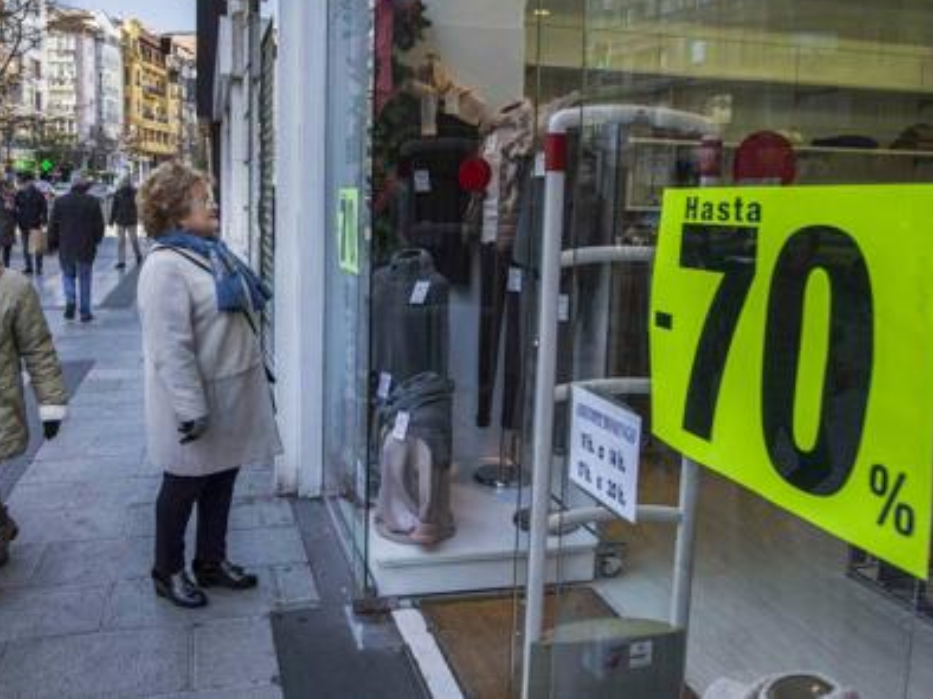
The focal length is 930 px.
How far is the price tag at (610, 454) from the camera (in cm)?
194.0
